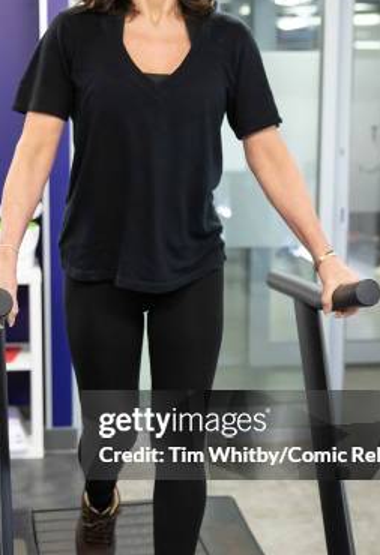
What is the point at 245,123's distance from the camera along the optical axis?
2.23 m

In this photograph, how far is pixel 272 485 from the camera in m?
4.12

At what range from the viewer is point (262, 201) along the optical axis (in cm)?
461

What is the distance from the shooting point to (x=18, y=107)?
88.3 inches

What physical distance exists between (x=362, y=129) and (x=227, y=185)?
142cm

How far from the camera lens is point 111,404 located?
2.20 m

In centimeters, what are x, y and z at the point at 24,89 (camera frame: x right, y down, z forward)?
(-37, -42, 223)

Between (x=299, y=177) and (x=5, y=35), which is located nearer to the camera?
(x=299, y=177)

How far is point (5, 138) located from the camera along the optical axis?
177 inches

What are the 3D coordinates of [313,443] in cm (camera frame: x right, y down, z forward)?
(27, 37, 224)

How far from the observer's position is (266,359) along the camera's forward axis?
15.8 feet

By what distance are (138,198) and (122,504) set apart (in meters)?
1.48

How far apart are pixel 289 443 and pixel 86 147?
0.78 m

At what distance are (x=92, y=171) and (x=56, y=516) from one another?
1.44m

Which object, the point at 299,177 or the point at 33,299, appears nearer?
the point at 299,177

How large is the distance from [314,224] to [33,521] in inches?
58.2

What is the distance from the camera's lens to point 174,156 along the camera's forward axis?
2119mm

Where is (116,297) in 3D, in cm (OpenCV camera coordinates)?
(-16, 4, 221)

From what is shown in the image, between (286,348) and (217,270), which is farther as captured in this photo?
(286,348)

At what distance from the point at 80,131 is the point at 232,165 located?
246 centimetres

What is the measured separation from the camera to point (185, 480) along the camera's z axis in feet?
7.20
